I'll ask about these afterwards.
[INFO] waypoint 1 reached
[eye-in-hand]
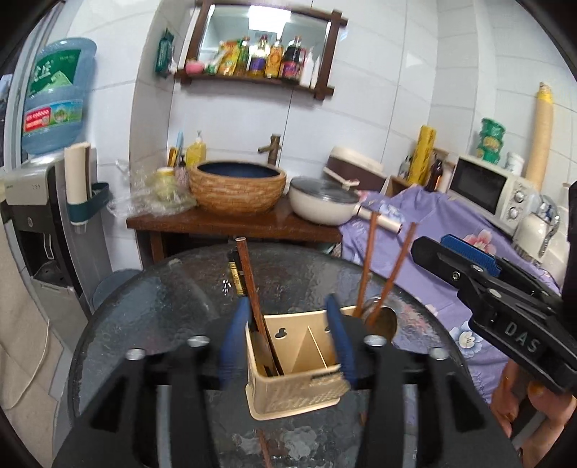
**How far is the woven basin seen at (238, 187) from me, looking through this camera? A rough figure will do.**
69cm

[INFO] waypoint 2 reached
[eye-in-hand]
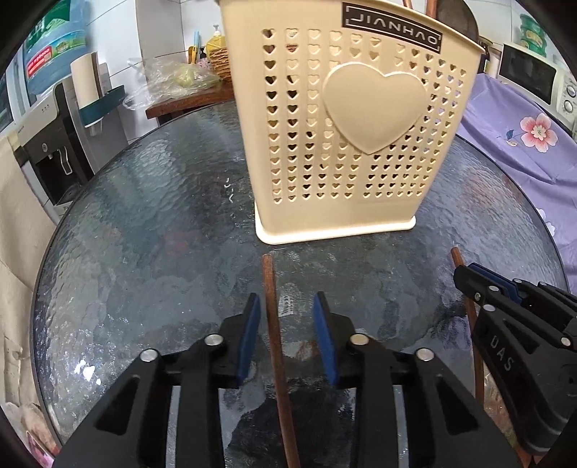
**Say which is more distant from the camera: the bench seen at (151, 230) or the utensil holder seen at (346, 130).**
the bench

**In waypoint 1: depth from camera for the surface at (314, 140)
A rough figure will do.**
106cm

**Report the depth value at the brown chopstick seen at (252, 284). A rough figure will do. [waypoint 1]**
18cm

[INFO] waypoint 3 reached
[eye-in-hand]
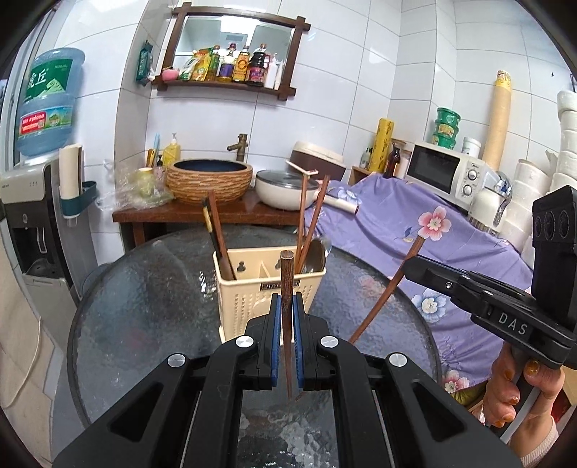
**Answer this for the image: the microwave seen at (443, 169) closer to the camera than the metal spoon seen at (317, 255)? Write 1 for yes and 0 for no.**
0

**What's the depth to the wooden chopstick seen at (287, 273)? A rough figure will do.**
11cm

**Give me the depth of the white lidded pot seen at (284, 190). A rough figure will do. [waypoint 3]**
86cm

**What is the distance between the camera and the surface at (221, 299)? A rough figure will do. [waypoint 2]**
13cm

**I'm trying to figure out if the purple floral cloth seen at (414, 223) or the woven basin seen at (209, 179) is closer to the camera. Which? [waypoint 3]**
the woven basin

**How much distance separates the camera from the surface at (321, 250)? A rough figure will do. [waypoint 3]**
29cm

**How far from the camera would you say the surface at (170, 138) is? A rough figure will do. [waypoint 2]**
31cm

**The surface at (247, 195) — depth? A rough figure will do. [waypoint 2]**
20cm

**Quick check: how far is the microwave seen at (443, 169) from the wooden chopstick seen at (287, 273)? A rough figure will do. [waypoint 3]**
111cm

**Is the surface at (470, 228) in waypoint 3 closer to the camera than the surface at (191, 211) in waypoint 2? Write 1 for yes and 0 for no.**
0

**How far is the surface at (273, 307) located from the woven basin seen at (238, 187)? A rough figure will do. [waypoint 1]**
42cm

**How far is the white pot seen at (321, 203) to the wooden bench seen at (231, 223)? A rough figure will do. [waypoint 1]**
32cm

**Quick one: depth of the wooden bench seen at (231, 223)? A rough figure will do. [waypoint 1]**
72cm

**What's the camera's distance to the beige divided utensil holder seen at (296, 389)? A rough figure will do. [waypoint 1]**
18cm

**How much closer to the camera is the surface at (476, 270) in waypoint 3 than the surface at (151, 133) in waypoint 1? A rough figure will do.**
14cm

